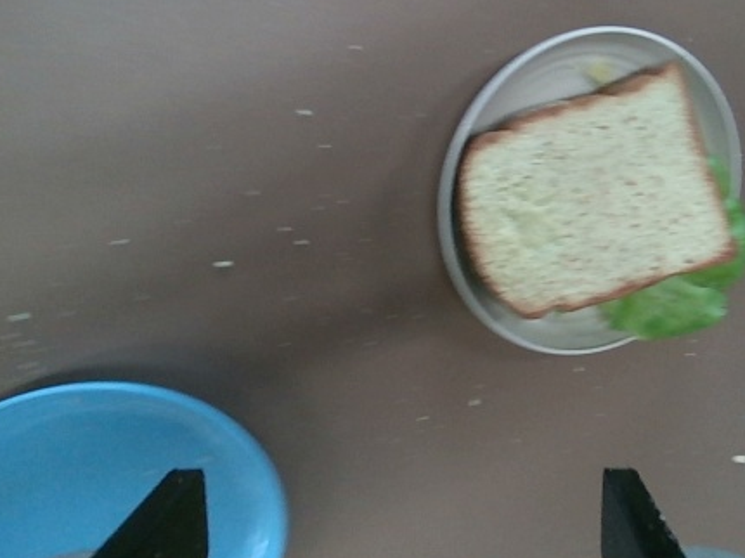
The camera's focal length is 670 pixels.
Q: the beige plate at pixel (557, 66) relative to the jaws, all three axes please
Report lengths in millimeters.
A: 72 mm right; 136 mm up; 236 mm forward
